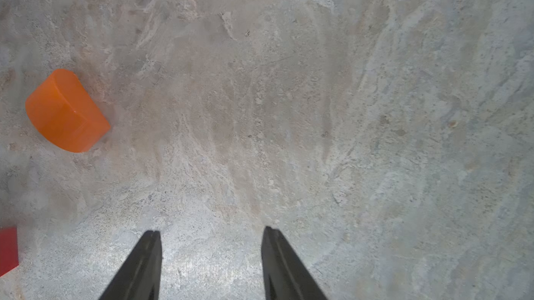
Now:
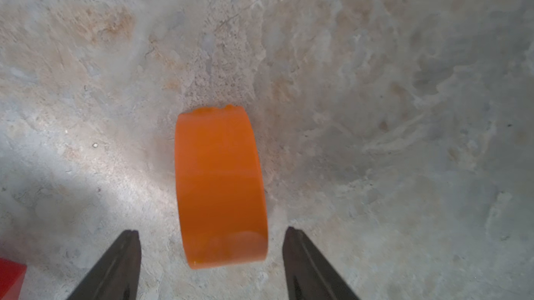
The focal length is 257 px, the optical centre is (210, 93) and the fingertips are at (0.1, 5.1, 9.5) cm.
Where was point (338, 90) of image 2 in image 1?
[107, 32]
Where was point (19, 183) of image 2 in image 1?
out of view
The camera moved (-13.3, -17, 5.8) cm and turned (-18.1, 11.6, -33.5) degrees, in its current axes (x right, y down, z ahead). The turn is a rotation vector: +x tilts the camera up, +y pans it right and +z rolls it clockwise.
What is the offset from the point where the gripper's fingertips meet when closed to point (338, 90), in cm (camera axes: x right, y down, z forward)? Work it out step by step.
In image 1: (107, 32)
Lens distortion: small
Without the rotation = (107, 32) rotated by (18.1, -11.6, 33.5) degrees = (113, -155)
Parallax in y = -155 - 90 = -245 px
Pixels from centre = -155 - 93 = -248 px
Depth = (focal length * move down - pixels from centre * move ahead) / parallax = (257 * (-17) - (-248) * 5.8) / (-245) = (-4369 - (-1438.4)) / (-245) = -2930.6 / (-245) = 12.0 cm
Right of the camera = (x - centre x) * depth / focal length = (338 - 210) * 12.0 / 257 = 6.0 cm
Down from the camera = (y - centre y) * depth / focal length = (90 - 93) * 12.0 / 257 = -0.1 cm
Offset = (right, down, depth) - fingertips = (6.0, -0.1, 12.0) - (0.1, 5.1, 9.5) = (5.9, -5.2, 2.5) cm
Between the fingers? no
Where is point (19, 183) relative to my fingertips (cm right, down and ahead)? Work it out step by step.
In image 1: out of view, so can't triangulate
Depth by eye ≈ 13.0 cm
Right of the camera ≈ -9.7 cm
Down from the camera ≈ 4.2 cm
Offset = (right, down, depth) - fingertips = (-9.7, 4.2, 13.0) - (0.1, 5.1, 9.5) = (-9.8, -0.9, 3.5) cm
Between the fingers? no
